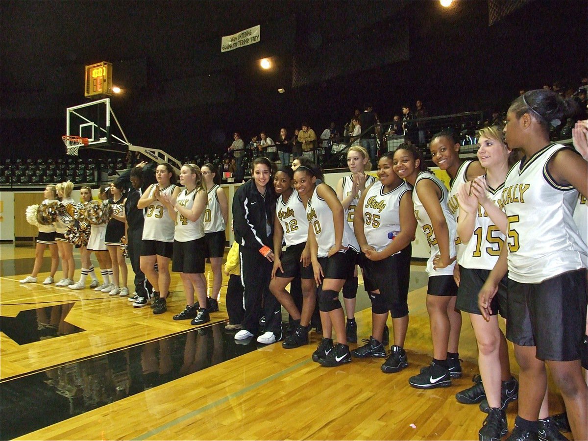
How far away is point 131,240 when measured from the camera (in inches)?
231

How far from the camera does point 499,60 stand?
11383 mm

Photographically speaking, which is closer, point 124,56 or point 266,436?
point 266,436

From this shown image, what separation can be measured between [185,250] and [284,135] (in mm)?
9052

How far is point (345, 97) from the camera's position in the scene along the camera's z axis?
14289 mm

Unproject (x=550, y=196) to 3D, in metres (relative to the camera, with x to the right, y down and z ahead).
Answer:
(1.09, -0.10, 1.82)

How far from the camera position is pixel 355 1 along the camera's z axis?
10.4 metres

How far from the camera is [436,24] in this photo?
1009 cm

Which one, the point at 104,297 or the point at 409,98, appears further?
the point at 409,98

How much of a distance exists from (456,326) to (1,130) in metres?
21.7

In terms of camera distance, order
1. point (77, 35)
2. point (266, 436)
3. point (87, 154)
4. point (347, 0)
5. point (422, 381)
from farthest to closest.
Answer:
point (87, 154) → point (77, 35) → point (347, 0) → point (422, 381) → point (266, 436)

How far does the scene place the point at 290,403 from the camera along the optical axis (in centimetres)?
264

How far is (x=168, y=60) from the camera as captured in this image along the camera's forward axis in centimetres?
1473

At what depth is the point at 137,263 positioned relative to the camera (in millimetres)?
5855

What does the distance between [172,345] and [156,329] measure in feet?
2.21

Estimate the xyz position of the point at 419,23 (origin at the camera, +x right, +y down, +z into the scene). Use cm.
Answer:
(305, -477, 1038)

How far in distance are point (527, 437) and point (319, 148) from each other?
10.7 metres

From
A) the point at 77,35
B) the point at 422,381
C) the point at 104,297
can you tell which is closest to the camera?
the point at 422,381

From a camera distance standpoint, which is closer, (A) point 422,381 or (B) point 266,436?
(B) point 266,436

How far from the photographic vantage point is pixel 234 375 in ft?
10.3

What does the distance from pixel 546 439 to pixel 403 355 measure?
129 centimetres

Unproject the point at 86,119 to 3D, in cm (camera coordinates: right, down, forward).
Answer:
(-621, -303, 1281)

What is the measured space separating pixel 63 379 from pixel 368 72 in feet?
37.0
